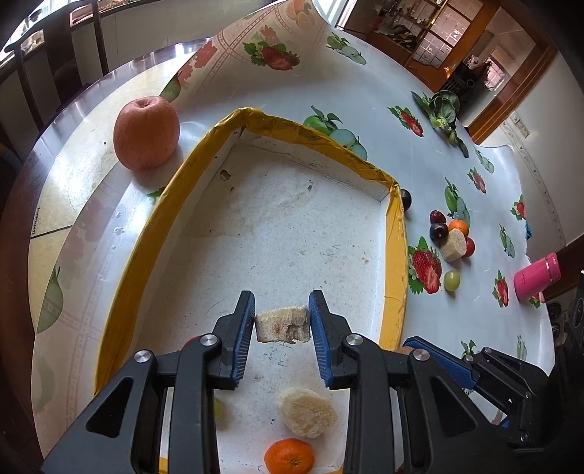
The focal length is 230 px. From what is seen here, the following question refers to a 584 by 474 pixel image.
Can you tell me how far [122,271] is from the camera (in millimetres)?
143

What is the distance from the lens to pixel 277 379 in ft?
0.472

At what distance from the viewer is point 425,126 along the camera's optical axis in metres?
0.355

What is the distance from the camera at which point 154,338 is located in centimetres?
12.8

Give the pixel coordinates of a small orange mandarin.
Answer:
(288, 455)

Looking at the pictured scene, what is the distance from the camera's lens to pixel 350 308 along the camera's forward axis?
0.185 m

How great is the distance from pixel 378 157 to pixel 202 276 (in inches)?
10.18

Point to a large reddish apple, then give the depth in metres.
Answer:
(146, 132), 0.145 metres

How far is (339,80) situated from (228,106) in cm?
18.9

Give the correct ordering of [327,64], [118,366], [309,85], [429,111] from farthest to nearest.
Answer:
[429,111] → [327,64] → [309,85] → [118,366]

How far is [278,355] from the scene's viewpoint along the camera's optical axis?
0.152 metres

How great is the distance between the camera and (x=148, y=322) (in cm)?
13.1

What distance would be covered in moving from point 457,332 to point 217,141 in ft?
1.138

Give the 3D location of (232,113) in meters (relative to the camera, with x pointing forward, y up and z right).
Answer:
(0.176, 0.112, -0.052)

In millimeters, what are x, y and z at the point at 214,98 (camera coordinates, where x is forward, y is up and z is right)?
(230, 173, -94)

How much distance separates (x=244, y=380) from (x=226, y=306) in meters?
0.058

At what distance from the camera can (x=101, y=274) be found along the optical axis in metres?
0.133

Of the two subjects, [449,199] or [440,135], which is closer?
[449,199]

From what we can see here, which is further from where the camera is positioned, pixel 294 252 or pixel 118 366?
pixel 294 252

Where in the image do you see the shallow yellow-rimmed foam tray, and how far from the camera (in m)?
(395, 255), 0.191 m
